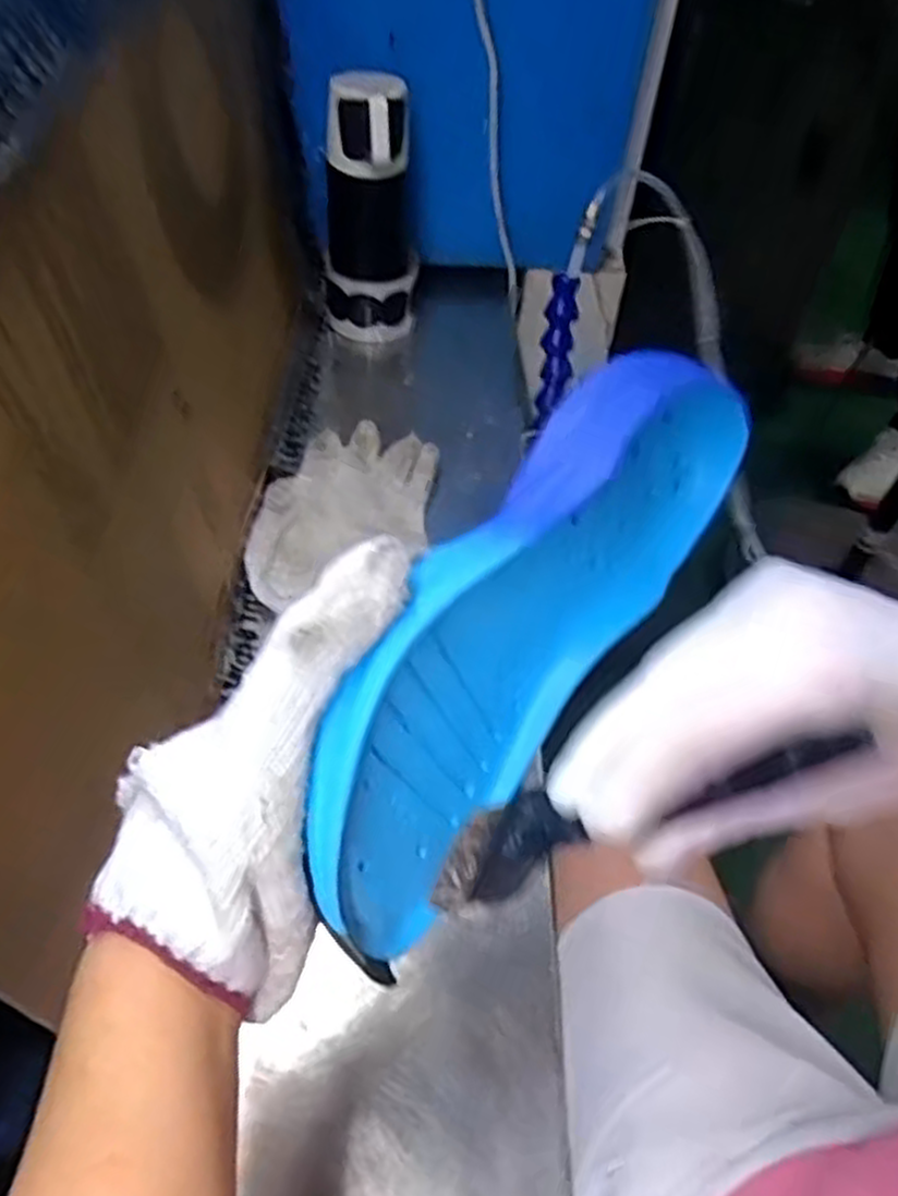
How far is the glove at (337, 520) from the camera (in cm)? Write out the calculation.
Edge pixels: (244, 550), (438, 462)
Physical size ≈ 15.4 cm
Size in the image = √((438 - 244)² + (550 - 462)²) = 213 px
Focal length ≈ 850 px
Depth = focal length · physical size / size in the image = 850 · 15.4 / 213 = 61.5 cm
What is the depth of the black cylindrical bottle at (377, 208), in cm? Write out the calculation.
Edge pixels: (372, 71), (370, 345)
Physical size ≈ 22.8 cm
Size in the image = √((372 - 370)² + (345 - 71)²) = 274 px
Depth = focal length · physical size / size in the image = 850 · 22.8 / 274 = 70.7 cm
